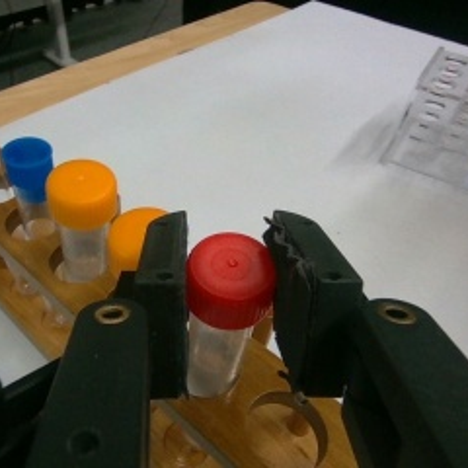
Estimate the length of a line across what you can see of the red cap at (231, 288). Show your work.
Physical size ≈ 2.1 cm
Edges: (231, 233), (231, 328)
Size in the image = 328 − 233 = 95 px
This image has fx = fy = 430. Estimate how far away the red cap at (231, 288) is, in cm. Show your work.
Distance from the camera = focal length × physical size / size in the image = 430 × 2.1 / 95 = 9.5 cm
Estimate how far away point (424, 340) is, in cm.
6.4
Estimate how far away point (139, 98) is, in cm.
41.9
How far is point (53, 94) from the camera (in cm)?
45.6
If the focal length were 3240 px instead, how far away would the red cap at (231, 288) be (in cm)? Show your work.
Distance from the camera = focal length × physical size / size in the image = 3240 × 2.1 / 95 = 71.6 cm
